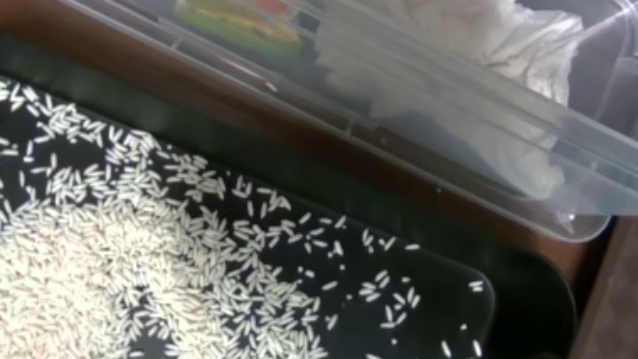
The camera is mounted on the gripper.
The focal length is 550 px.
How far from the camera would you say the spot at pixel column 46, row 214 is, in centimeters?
21.5 centimeters
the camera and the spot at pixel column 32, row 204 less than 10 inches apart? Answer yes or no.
Yes
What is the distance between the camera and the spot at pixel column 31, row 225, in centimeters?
21.3 centimeters
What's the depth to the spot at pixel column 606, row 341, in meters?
0.259 meters
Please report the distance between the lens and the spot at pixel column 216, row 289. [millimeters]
225 millimeters
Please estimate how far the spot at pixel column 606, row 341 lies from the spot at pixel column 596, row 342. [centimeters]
0.5 centimeters
